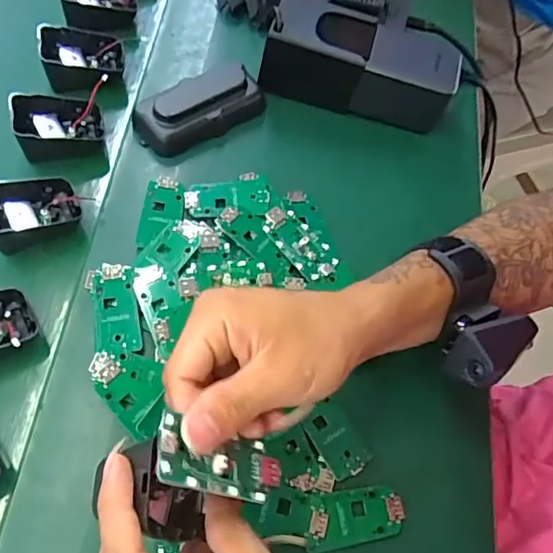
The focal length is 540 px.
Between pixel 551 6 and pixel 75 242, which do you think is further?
pixel 551 6

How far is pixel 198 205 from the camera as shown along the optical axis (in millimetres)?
414

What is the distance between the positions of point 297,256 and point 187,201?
0.309ft

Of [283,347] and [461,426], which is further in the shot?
[461,426]

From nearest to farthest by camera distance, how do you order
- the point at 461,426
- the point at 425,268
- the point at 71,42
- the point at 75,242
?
the point at 425,268, the point at 461,426, the point at 75,242, the point at 71,42

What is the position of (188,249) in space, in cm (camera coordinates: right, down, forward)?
(-6.3, -1.9, 38.3)

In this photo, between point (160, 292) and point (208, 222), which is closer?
point (160, 292)

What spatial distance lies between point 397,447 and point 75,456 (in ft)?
0.674

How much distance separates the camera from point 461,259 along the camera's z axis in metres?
0.334

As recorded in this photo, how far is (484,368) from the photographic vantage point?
309mm

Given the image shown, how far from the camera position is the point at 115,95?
1.566ft

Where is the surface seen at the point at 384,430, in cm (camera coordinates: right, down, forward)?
(6.8, 10.0, 35.2)

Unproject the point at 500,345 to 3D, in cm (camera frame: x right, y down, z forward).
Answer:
(12.6, 4.0, 31.8)

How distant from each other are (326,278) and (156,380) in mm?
143

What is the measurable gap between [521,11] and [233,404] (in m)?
0.667

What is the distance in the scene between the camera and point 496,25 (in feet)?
2.336

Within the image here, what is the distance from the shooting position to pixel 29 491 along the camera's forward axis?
1.022ft

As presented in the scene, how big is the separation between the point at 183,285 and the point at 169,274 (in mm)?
16

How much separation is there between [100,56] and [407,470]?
0.410 meters

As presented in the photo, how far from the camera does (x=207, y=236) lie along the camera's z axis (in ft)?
1.290

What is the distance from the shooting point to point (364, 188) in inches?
17.89

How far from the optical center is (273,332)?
25.9cm

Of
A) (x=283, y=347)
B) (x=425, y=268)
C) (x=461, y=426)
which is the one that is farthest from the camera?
(x=461, y=426)
